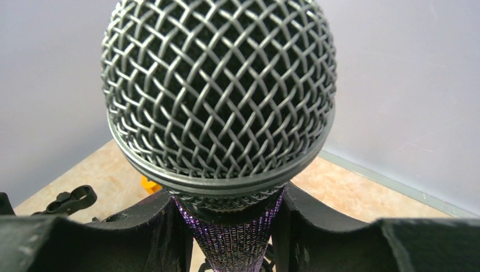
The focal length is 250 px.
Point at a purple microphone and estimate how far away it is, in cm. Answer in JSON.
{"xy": [219, 76], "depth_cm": 5.1}
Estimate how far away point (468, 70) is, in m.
0.313
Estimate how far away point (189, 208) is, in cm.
7.7
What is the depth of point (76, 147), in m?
0.688
